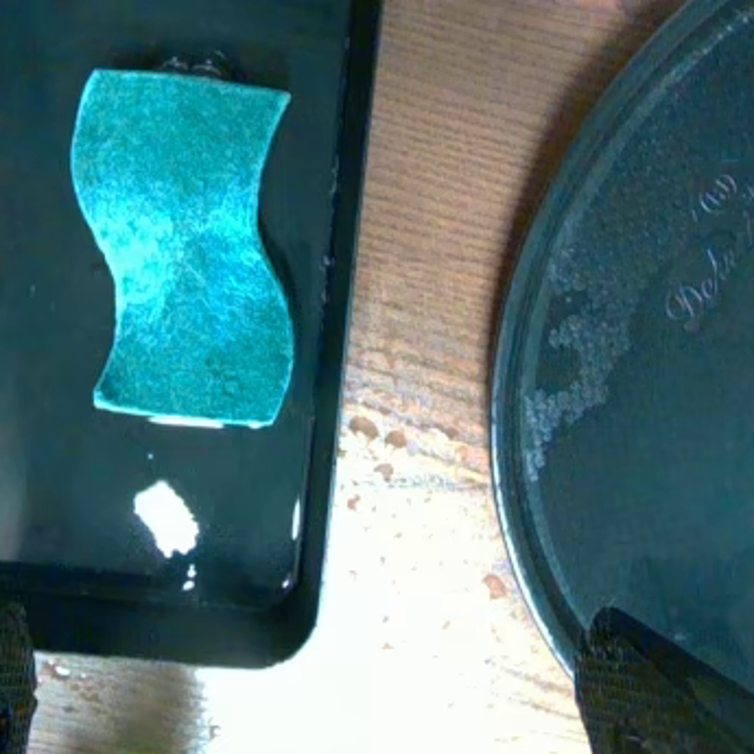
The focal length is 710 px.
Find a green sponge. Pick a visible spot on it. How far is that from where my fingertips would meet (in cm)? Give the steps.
Where the fingertips would meet: at (300, 644), depth ≈ 9.5 cm
Green sponge: at (173, 134), depth ≈ 22.9 cm
Forward = object depth − fingertip depth = 22.9 − 9.5 = 13.4 cm
Right of the fingertips ≈ -4.2 cm
Down from the fingertips ≈ -11.7 cm
Total distance = √(forward² + right² + down²) = √(13.4² + (-4.2)² + (-11.7)²) = 18.3 cm
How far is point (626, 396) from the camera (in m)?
0.28
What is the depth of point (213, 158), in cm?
23.2
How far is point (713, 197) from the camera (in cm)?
26.1
